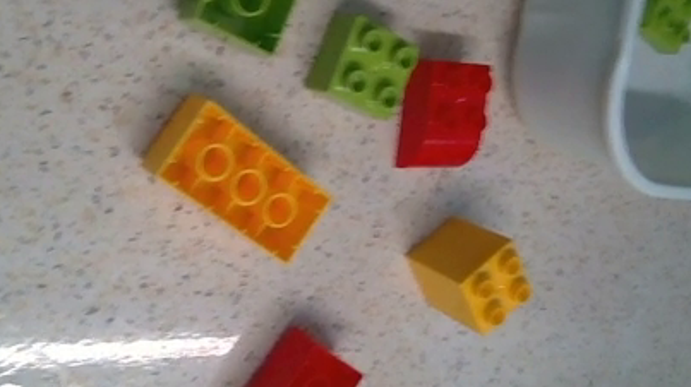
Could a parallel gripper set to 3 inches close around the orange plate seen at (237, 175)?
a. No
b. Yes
b
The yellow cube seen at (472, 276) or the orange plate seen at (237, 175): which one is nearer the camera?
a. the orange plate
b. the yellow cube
a
